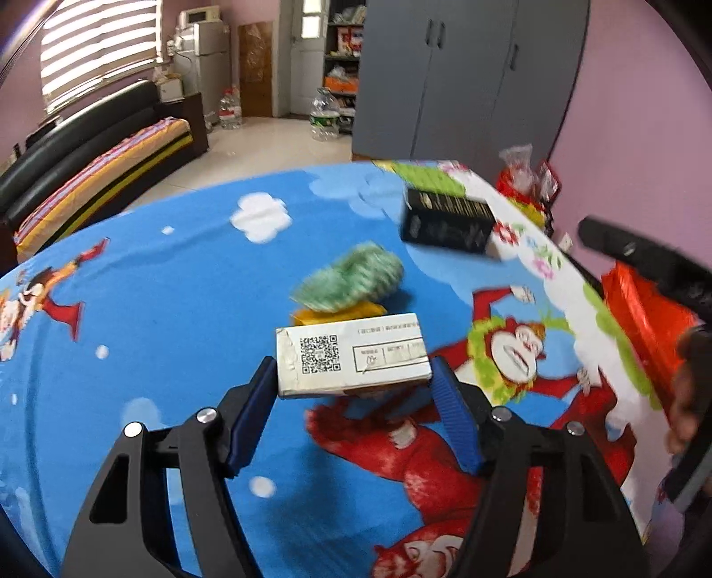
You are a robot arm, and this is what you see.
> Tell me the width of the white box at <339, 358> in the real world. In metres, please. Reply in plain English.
Something like 0.032m.
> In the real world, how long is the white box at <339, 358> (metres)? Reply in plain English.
0.065m.
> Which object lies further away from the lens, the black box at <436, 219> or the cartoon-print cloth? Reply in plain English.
The black box.
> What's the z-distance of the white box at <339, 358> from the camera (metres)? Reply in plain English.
Roughly 0.114m from the viewpoint.
